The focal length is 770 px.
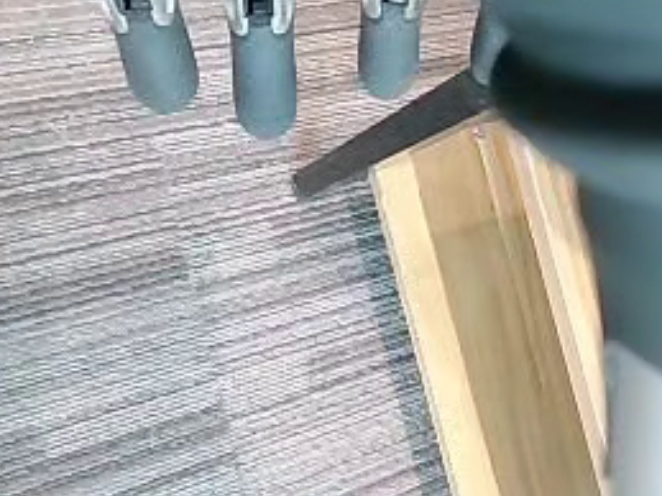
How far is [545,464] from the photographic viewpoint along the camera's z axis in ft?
1.734

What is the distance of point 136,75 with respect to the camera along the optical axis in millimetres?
156

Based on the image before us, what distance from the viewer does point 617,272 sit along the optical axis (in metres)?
0.065

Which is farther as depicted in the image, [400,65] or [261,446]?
[261,446]

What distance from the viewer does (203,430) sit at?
548mm

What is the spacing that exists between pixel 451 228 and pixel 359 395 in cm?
16.0

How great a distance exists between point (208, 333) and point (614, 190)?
0.508m

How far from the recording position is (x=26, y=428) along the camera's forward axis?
503 millimetres

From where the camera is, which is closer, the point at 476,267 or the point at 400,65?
the point at 400,65

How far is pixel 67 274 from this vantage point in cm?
51.8

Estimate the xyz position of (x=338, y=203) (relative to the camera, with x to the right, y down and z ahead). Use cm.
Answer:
(0.5, -3.6, 60.0)

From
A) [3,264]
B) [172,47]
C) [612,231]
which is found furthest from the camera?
[3,264]

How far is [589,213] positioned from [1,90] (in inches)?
20.31

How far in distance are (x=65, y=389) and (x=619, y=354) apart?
494mm

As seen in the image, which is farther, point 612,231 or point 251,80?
point 251,80

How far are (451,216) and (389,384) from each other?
161 mm

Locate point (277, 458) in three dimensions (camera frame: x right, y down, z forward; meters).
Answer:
(-0.040, 0.153, 0.567)

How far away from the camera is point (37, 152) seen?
51.4cm

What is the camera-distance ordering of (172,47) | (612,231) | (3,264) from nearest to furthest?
(612,231)
(172,47)
(3,264)

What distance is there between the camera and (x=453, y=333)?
51.9cm

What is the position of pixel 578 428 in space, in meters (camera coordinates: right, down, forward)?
(0.169, 0.122, 0.533)

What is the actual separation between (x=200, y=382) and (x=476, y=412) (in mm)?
193

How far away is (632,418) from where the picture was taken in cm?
7.2
